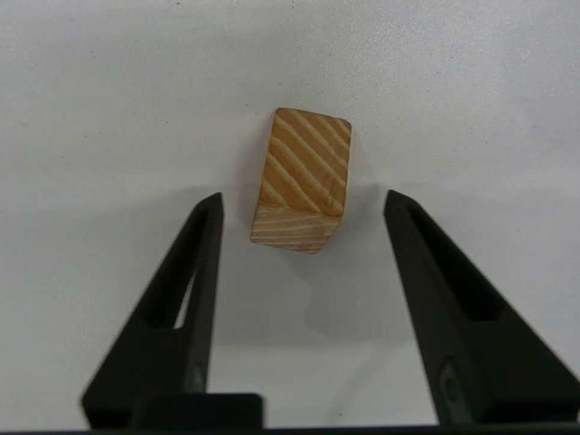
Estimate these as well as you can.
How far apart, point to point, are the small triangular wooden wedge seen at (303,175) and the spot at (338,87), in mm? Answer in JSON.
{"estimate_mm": 31}
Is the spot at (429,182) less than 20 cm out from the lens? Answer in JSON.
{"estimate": true}
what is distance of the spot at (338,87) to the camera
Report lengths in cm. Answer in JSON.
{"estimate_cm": 12.3}
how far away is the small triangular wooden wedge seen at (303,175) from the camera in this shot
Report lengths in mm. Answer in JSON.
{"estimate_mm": 117}
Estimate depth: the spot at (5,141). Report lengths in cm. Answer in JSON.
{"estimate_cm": 12.5}
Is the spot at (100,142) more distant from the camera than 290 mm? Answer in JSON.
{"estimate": false}
